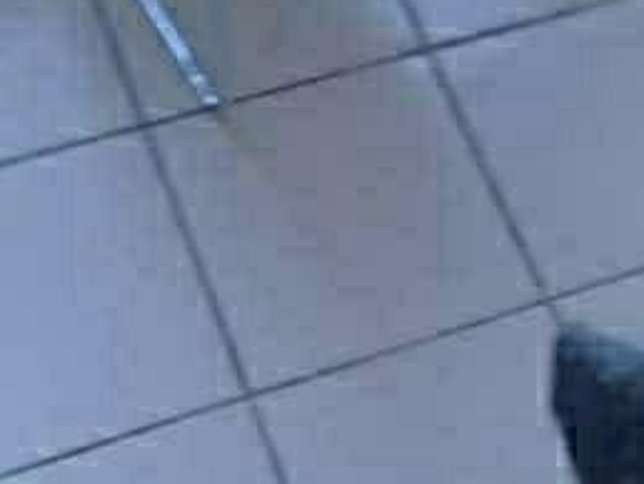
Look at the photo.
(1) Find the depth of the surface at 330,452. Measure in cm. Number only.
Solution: 138
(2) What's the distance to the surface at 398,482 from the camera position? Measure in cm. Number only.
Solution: 138
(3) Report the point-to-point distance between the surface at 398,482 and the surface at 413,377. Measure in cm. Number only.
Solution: 10
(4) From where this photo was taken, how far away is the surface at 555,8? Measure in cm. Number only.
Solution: 162
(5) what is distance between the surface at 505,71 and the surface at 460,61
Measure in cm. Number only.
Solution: 4
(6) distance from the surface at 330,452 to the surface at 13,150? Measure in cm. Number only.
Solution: 39
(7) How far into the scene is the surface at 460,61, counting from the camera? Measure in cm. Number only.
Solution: 158
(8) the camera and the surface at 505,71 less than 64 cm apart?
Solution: No.
